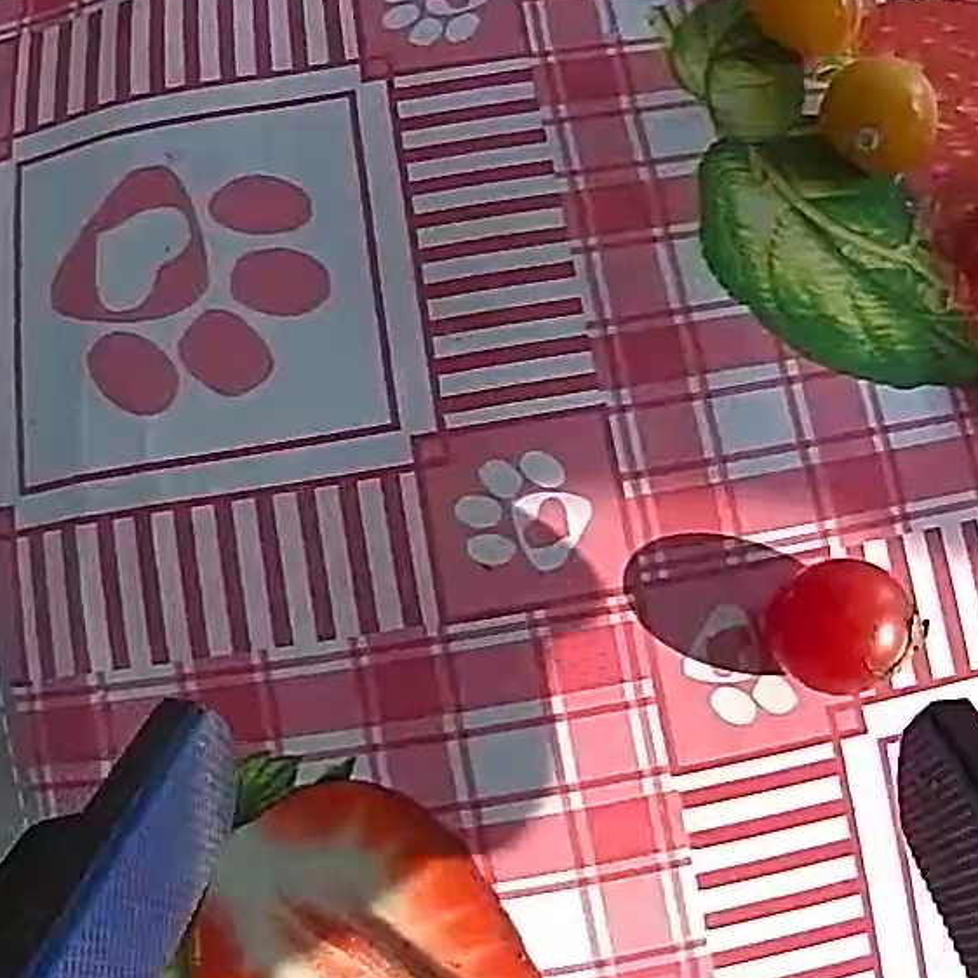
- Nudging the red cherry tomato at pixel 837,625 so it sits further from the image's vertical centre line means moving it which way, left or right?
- Right.
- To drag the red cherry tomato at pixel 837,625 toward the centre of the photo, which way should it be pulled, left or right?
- Left.
